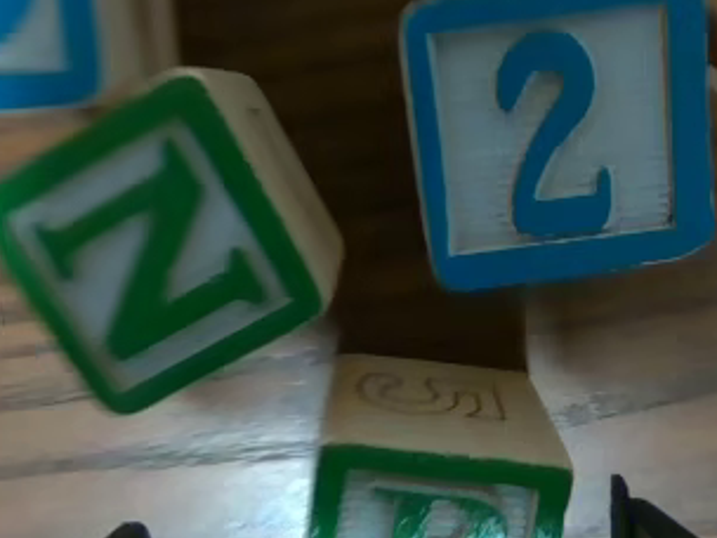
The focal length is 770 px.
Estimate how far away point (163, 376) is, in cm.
8.5
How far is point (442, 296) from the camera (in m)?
0.114
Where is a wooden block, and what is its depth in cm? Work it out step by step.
Position in the image: (446, 475)
Edge pixels: (313, 494), (561, 524)
Span in the image = √((561 - 313)² + (524 - 494)²) = 250 px
Real span ≈ 2.9 cm
Distance = focal length × real span / span in the image = 770 × 2.9 / 250 = 8.9 cm
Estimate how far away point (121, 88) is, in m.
0.080
